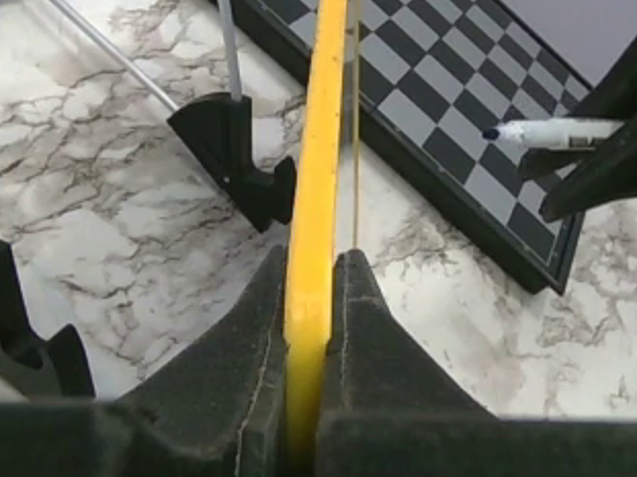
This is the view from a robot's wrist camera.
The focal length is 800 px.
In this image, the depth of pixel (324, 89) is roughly 13.7 centimeters.
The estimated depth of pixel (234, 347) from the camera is 10.0 centimeters.
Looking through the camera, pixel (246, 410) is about 8.1 centimeters away.
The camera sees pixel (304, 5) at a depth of 50.4 centimeters.
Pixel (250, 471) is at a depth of 6.3 centimeters.
